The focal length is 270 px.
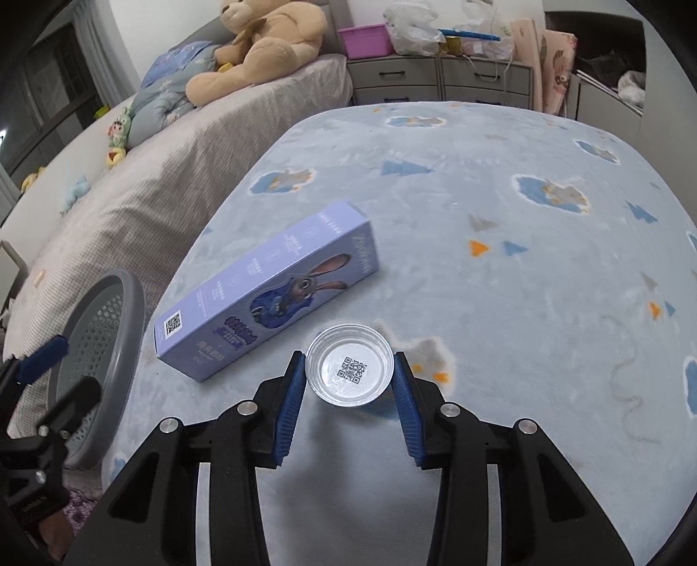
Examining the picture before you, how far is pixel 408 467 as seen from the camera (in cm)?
10.8

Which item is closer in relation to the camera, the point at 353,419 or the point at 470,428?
the point at 470,428

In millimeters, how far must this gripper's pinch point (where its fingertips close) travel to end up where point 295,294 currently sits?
53

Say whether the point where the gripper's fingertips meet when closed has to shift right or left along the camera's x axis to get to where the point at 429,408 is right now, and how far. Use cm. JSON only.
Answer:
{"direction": "right", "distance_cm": 2.6}

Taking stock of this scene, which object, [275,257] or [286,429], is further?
[275,257]

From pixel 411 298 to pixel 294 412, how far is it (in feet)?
0.330

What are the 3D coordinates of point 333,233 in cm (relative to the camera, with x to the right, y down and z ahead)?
(-0.9, -3.2, 14.7)

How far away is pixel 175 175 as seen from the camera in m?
0.433

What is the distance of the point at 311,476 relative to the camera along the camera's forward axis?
11.4 centimetres

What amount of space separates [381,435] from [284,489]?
6.1 cm

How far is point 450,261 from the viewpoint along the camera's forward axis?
0.565 feet

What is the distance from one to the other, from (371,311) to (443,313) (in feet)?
0.143

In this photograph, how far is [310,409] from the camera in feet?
0.446

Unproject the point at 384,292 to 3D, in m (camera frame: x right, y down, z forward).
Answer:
(0.022, 0.000, 0.170)

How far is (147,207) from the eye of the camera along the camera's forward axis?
38.9cm

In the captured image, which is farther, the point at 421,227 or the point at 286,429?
the point at 421,227

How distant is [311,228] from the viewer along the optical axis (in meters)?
0.153

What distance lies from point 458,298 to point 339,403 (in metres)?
0.095

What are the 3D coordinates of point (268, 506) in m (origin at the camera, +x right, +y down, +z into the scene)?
(-0.043, 0.116, 0.105)

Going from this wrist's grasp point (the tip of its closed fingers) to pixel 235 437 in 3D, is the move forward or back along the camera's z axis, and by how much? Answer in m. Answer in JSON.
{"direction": "back", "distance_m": 0.067}

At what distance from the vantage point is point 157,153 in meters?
0.431

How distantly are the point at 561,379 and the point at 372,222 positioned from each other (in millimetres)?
177

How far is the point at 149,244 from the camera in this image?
0.408 m

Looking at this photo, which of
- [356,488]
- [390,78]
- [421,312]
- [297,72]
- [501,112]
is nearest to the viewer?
[356,488]

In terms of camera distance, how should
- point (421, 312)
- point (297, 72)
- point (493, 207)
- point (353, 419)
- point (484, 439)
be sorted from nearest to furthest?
point (484, 439) < point (353, 419) < point (421, 312) < point (493, 207) < point (297, 72)

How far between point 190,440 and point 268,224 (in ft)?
0.688

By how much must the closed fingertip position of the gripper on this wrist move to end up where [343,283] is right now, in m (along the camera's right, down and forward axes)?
(-0.005, -0.042, 0.042)
